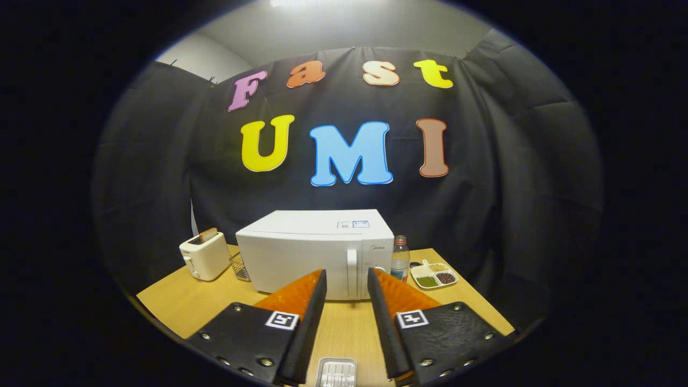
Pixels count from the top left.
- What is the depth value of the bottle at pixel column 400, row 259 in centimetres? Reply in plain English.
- Along the camera's viewing axis, the bottle at pixel column 400, row 259 is 41.8 cm out.
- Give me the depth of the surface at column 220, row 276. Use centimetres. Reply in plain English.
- From the lens, the surface at column 220, row 276 is about 49.6 cm away.
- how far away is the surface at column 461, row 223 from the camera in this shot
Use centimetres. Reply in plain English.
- The depth of the surface at column 461, row 223 is 68.5 cm.
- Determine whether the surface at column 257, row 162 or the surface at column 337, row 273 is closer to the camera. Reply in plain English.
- Of the surface at column 257, row 162 and the surface at column 337, row 273, the lower depth value goes to the surface at column 337, row 273.
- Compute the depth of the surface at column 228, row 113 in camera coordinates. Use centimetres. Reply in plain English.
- In this image, the depth of the surface at column 228, row 113 is roughly 76.9 cm.
